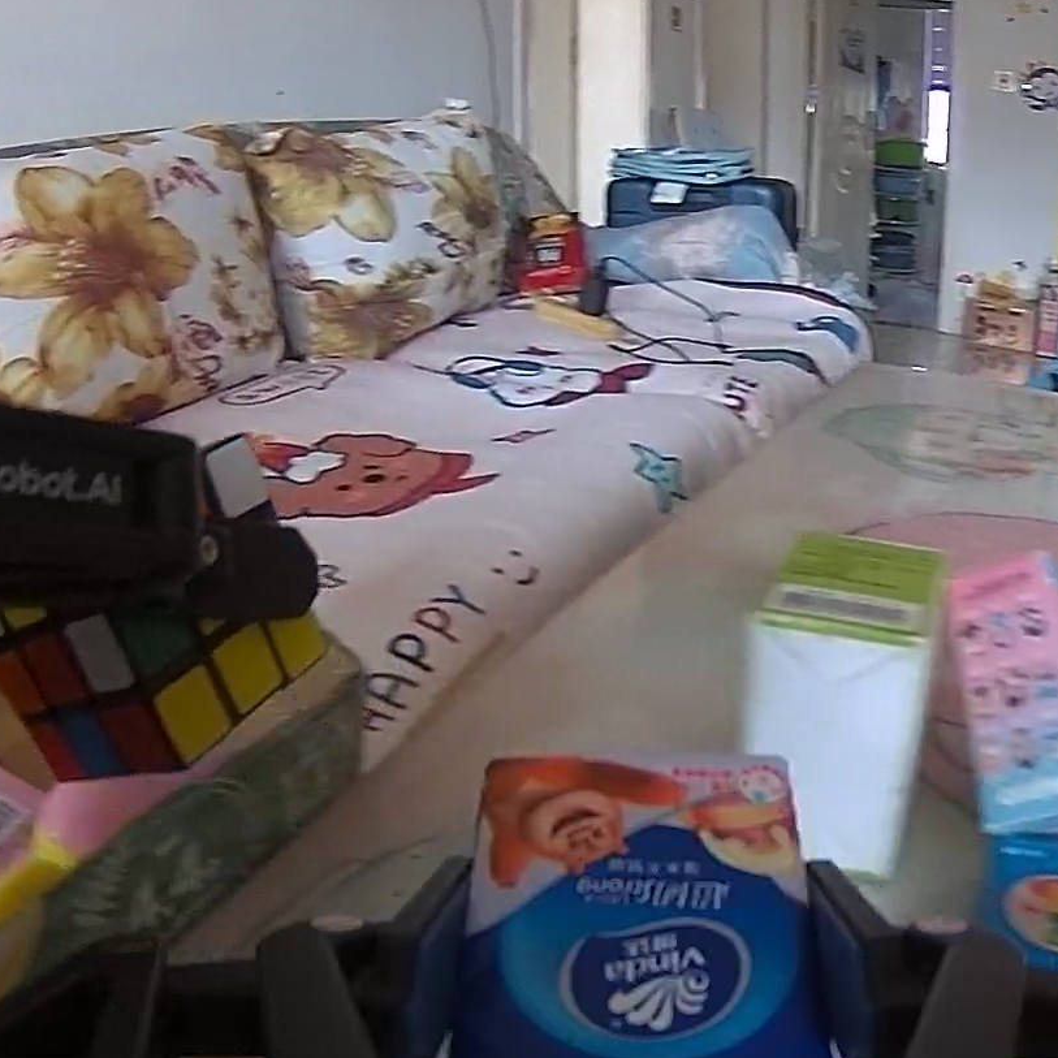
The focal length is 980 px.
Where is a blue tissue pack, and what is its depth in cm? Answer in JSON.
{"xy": [639, 966], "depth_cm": 10.5}
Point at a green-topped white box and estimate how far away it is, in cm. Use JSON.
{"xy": [841, 692], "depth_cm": 23.8}
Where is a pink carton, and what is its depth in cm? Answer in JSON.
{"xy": [1023, 692], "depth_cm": 24.9}
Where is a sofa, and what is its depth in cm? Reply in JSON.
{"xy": [418, 471], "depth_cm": 84.9}
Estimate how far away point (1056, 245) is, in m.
3.401
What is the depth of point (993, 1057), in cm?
6.8
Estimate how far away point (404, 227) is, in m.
1.190
